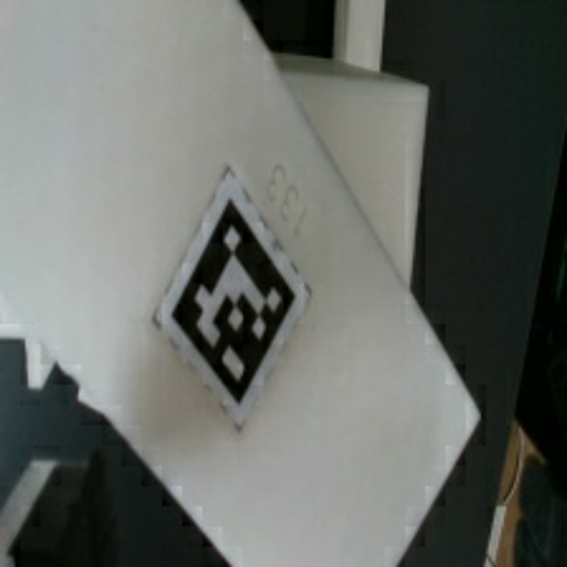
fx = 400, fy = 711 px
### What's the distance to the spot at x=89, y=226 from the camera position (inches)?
3.1 inches

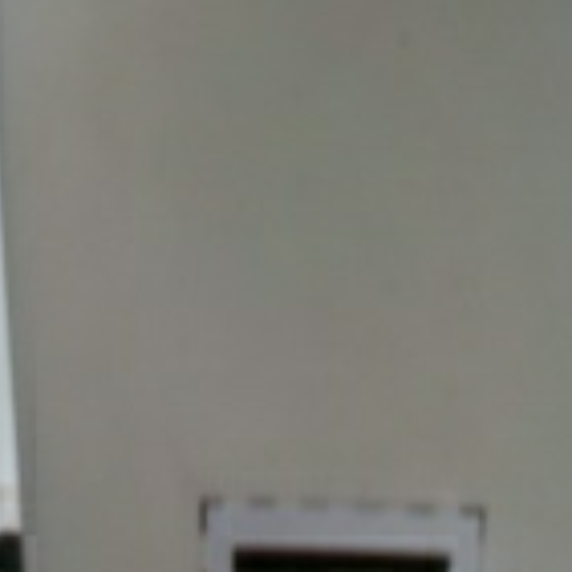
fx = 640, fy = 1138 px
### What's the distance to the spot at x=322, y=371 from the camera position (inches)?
2.7 inches

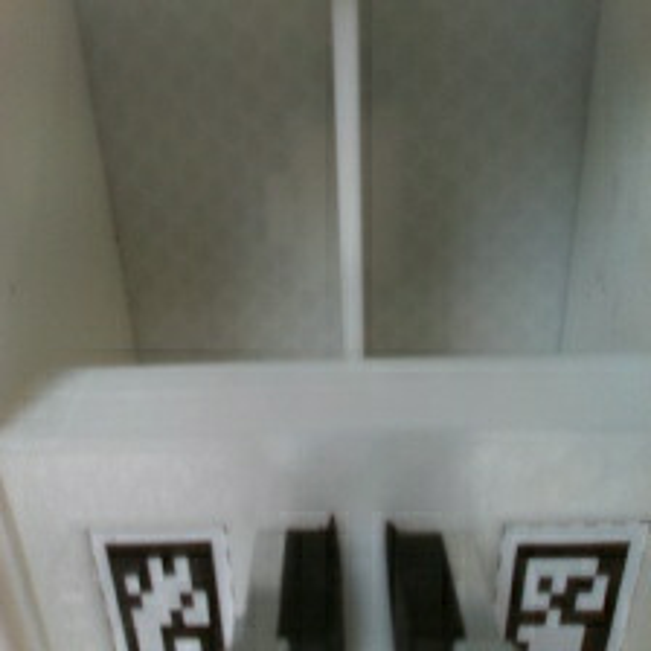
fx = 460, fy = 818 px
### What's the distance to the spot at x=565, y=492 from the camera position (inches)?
2.6 inches

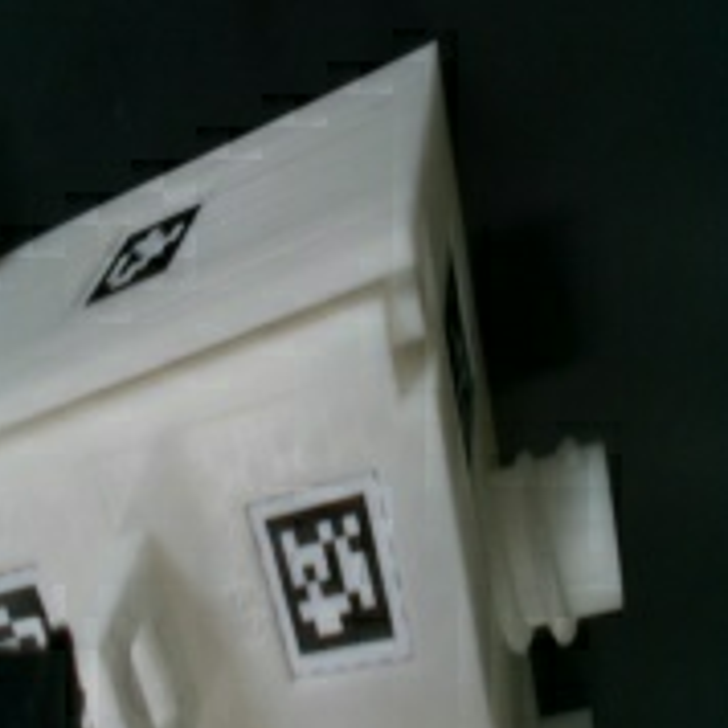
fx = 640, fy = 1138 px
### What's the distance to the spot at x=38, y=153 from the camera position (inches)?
6.8 inches

